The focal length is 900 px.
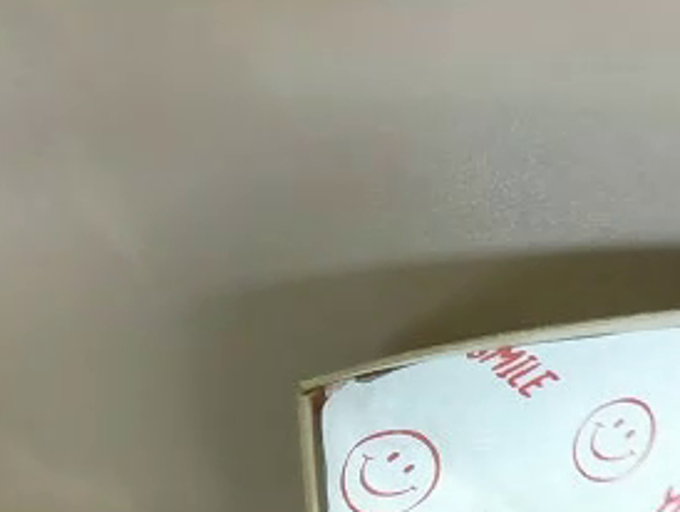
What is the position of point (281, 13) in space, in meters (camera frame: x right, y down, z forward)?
(-0.010, -0.043, 0.156)

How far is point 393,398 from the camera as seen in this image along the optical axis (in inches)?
5.90

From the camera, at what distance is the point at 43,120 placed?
15.5 cm

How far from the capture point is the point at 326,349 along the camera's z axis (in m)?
0.17

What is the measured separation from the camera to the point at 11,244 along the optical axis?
0.517 feet

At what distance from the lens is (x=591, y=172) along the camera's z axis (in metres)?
0.17

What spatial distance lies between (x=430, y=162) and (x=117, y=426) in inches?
2.99

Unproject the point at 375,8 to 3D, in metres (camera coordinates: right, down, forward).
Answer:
(0.006, -0.044, 0.157)

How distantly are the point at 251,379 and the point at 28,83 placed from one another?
0.07 meters

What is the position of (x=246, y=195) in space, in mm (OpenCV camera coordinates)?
(-17, -11, 160)

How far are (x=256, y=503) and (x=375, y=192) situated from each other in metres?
0.06

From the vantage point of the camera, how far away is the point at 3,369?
0.527 ft

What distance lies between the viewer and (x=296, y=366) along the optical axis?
166 millimetres

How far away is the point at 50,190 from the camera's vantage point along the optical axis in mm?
157

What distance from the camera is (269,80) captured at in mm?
158

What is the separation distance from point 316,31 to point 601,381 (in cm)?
8.1

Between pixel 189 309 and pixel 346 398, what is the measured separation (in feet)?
0.12

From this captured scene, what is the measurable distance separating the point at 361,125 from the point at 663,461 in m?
0.09
